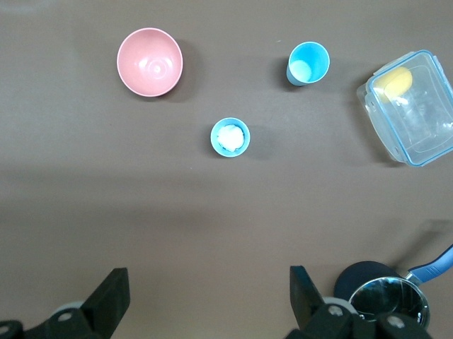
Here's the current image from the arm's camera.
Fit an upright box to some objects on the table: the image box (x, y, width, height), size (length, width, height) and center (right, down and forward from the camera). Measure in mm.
blue cup: [287, 42, 43, 44], [79, 75, 65], [158, -211, 556] mm
small blue bowl: [211, 117, 40, 40], [80, 78, 57], [8, -69, 582] mm
pink bowl: [117, 28, 66, 69], [132, 126, 47], [-157, -222, 577] mm

